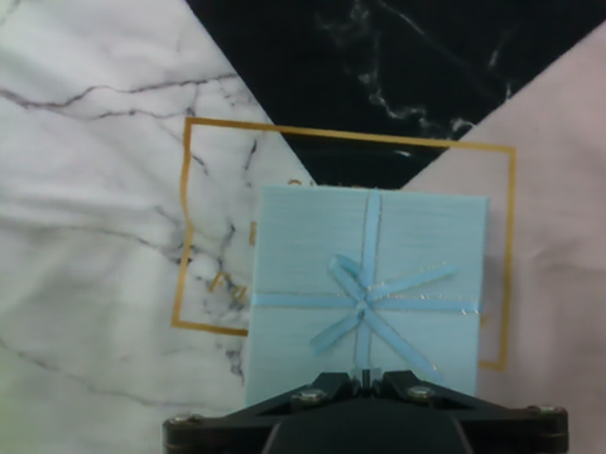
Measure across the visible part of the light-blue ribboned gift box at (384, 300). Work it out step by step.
True span: about 14.7 cm
Edge pixels: (254, 293), (479, 306)
Apparent span = sqrt((479 - 254)^2 + (306 - 293)^2) = 225 px
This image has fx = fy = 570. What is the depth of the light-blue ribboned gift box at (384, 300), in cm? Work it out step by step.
Distance from the camera = focal length * true span / apparent span = 570 * 14.7 / 225 = 37.2 cm
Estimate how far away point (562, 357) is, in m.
0.441
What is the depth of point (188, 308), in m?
0.443
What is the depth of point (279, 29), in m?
0.448
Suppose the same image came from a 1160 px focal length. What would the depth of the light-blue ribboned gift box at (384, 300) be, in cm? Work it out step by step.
Distance from the camera = focal length * true span / apparent span = 1160 * 14.7 / 225 = 75.8 cm
